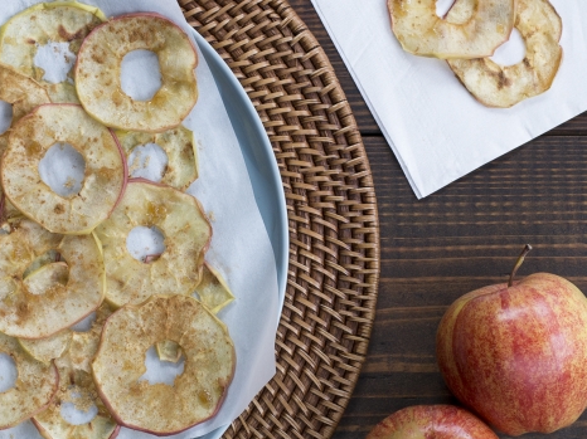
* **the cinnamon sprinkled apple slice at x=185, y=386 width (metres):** 0.065
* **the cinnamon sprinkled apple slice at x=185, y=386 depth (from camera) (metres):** 0.512
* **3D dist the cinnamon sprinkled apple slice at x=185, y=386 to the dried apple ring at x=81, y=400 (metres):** 0.048
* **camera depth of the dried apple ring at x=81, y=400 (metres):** 0.514
